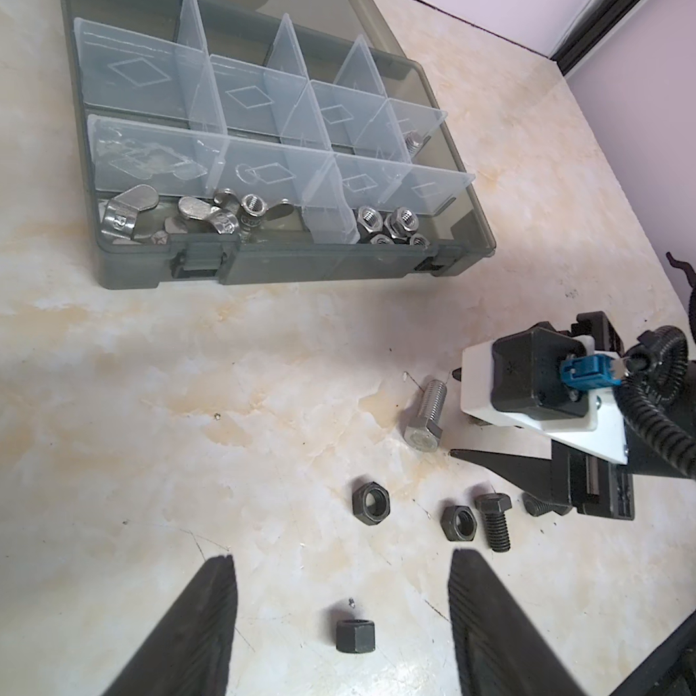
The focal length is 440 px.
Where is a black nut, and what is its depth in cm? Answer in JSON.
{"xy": [369, 502], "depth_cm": 27.6}
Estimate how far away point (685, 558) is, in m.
0.410
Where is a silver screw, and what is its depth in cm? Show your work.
Position in the image: (422, 434)
Edge pixels: (418, 449), (435, 378)
Span in pixels = √((435 - 418)² + (449 - 378)²) = 73 px
Actual span ≈ 5.1 cm
Distance = focal length × actual span / span in pixels = 440 × 5.1 / 73 = 30.7 cm
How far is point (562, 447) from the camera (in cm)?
23.5
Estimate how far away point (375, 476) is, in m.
0.288
